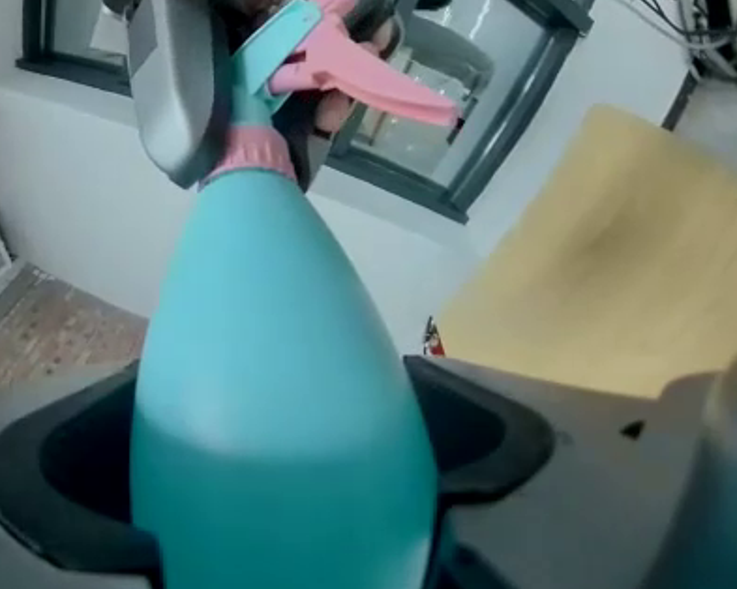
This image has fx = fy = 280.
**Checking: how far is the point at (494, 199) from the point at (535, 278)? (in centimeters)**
around 74.7 cm

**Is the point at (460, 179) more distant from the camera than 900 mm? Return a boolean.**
true

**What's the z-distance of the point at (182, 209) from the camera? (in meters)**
around 0.804 m

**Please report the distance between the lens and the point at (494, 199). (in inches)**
around 46.3 in

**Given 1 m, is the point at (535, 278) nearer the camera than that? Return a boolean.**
true

